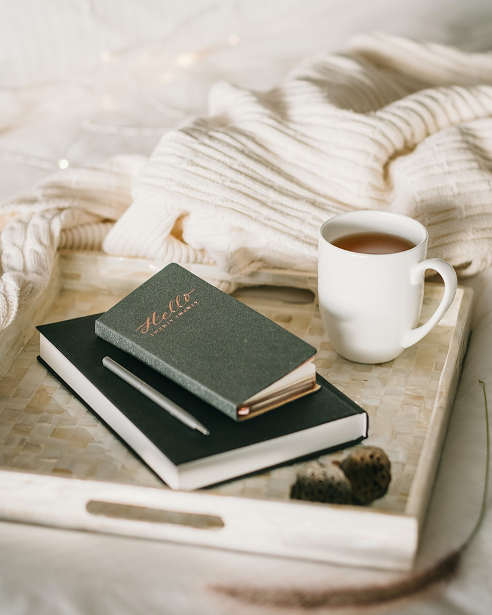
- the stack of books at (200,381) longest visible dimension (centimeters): 25
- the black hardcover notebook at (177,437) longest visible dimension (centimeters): 23
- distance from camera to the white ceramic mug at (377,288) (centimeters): 72
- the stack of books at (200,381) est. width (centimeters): 14
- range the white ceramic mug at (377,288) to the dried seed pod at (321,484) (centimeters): 17
